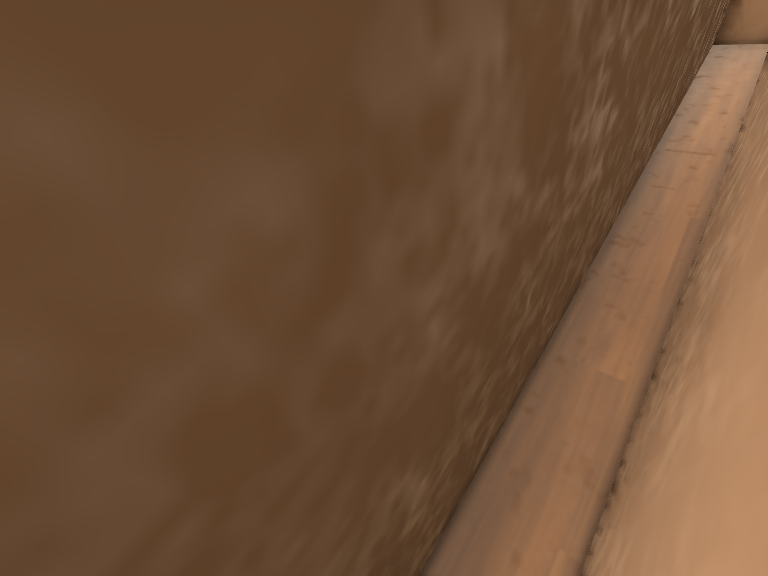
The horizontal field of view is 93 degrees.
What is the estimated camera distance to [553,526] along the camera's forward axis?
51.8cm

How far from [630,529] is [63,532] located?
421 mm

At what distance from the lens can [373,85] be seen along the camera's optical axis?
133mm

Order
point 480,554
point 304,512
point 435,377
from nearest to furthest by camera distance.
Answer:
point 304,512
point 435,377
point 480,554

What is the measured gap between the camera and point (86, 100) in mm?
74

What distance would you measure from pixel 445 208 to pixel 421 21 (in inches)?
3.56

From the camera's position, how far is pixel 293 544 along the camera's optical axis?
0.667 ft

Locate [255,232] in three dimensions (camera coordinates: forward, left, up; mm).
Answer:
(116, 41, 18)

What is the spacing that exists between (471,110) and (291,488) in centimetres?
21.7

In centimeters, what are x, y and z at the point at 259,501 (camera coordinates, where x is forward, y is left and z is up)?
(16.6, 5.7, -9.8)

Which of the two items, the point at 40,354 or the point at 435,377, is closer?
the point at 40,354

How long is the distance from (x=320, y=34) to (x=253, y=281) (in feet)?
0.261

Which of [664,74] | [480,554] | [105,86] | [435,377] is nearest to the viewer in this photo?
[105,86]

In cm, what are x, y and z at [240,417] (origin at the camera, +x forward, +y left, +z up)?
(13.8, 5.5, -5.0)

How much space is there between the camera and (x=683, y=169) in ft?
3.205

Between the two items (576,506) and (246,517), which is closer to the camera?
(246,517)

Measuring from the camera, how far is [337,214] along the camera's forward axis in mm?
141

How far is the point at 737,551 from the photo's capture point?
0.152 metres

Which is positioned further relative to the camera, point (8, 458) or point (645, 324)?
point (645, 324)

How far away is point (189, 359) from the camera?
0.371ft

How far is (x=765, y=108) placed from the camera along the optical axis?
2.241 ft

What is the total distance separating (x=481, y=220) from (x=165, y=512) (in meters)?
0.229

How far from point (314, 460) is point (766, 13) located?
2.111 metres
